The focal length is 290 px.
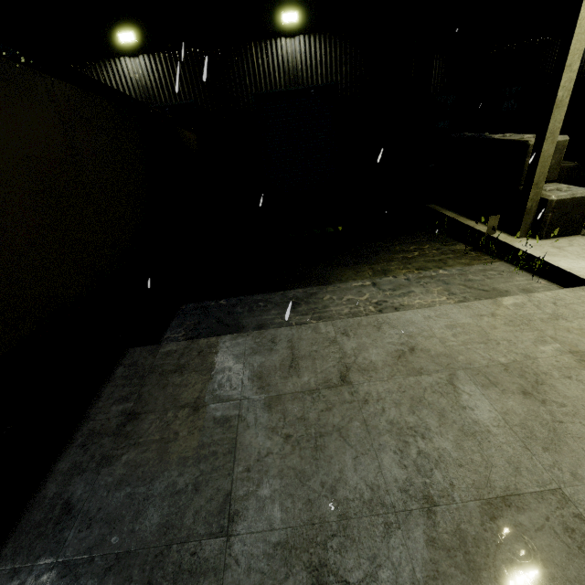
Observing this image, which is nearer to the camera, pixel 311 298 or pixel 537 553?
pixel 537 553

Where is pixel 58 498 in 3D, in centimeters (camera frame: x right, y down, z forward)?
(-202, 178, 253)

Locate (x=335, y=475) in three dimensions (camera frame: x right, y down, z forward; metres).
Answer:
(0.36, 1.53, 2.44)

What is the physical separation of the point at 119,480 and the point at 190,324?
11.0ft

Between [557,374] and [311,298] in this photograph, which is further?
[311,298]

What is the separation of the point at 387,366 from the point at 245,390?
1675mm

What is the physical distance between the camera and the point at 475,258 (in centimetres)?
711

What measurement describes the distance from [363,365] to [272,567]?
2.06 meters

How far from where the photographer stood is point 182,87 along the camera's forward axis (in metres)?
9.74

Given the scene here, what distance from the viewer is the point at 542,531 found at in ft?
6.49

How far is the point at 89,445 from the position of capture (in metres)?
2.95

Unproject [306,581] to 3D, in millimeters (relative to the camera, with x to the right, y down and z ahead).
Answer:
(92, 1869, 1890)

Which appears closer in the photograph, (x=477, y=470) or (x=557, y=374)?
(x=477, y=470)

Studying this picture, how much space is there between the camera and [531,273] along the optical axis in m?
6.05

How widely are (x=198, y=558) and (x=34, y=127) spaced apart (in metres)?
4.39

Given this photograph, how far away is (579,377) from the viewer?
3.01 m

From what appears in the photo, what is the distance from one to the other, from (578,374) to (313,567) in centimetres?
319

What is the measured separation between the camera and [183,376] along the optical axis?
3.67m

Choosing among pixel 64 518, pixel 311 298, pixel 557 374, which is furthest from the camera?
pixel 311 298

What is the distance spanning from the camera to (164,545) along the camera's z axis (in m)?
2.15

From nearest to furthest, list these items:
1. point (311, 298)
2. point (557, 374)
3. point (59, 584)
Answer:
point (59, 584) → point (557, 374) → point (311, 298)

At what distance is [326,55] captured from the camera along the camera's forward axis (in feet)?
31.6

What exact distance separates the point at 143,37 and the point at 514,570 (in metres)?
13.5
